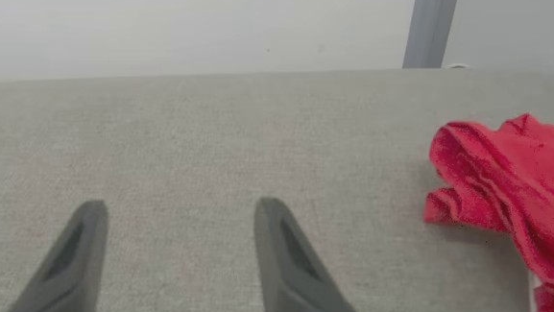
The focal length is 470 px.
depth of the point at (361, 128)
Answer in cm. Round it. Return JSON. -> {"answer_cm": 37}
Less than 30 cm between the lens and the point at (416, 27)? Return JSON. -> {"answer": false}
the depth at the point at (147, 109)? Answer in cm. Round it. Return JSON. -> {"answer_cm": 38}
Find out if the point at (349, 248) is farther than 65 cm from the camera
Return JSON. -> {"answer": false}
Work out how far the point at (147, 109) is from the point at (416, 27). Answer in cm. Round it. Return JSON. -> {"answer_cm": 44}
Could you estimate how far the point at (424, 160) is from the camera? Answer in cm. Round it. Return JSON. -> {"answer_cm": 34}
